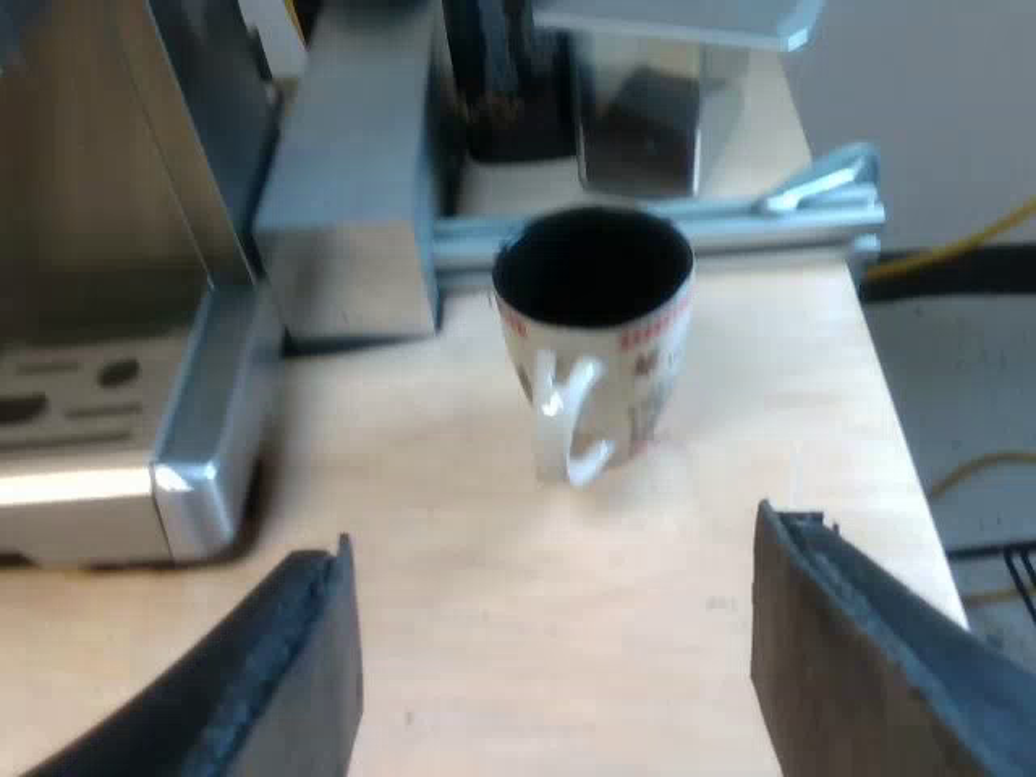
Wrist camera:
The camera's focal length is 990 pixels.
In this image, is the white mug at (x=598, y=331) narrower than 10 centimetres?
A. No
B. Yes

B.

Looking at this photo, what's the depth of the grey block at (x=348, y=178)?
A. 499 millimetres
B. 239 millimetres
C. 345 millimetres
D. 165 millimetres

A.

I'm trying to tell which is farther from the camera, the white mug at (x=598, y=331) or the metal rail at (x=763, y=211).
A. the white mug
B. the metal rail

B.

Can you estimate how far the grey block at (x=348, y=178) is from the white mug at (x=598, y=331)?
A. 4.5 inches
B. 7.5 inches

B.

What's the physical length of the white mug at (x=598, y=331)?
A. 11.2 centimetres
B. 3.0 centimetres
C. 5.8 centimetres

A.

